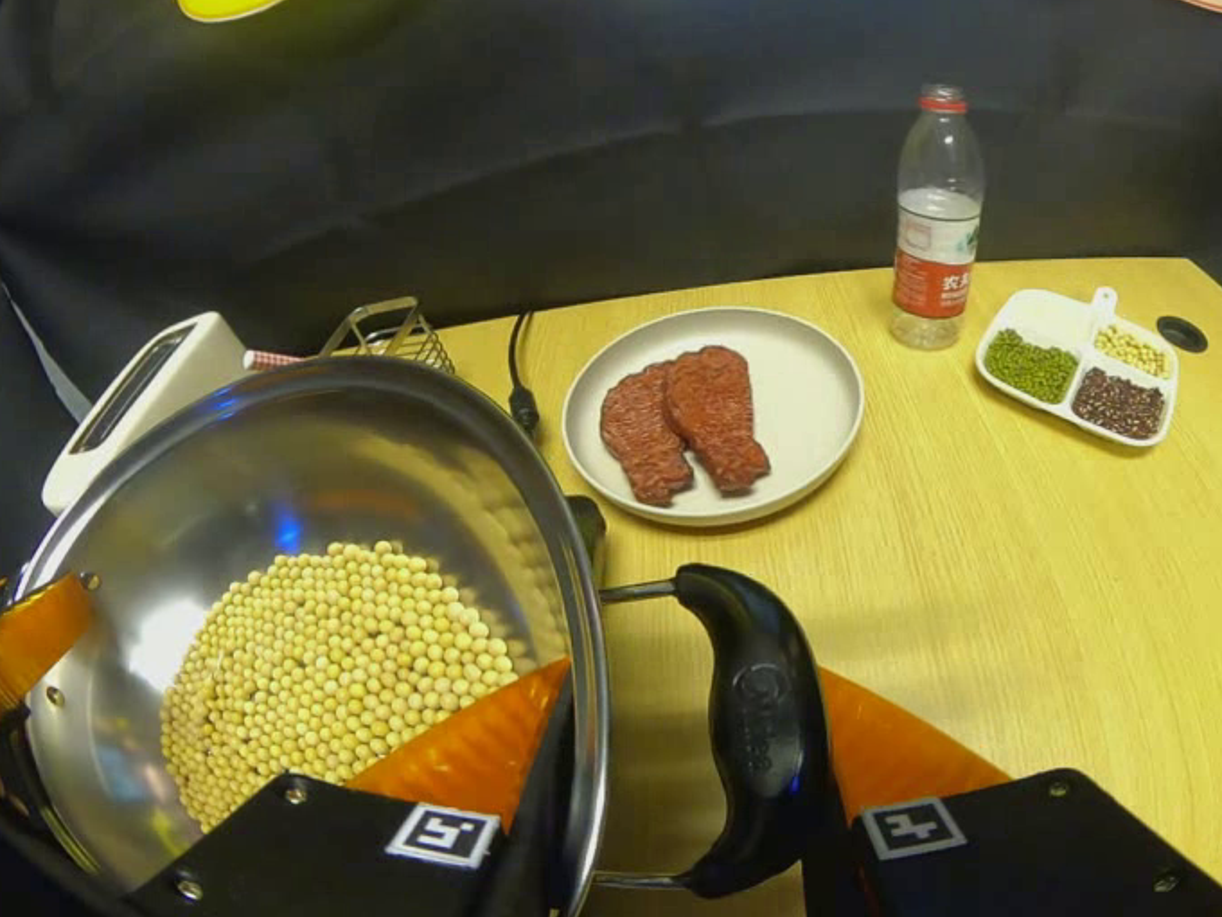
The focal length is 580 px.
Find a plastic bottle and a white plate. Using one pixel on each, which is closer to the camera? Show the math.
Plastic bottle: at (938, 177), depth ~ 32.3 cm
White plate: at (802, 365), depth ~ 42.6 cm
Compare the depths: 32.3 < 42.6
Answer: plastic bottle
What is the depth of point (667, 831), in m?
0.21
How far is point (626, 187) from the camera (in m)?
0.47
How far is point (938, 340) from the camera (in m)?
0.42
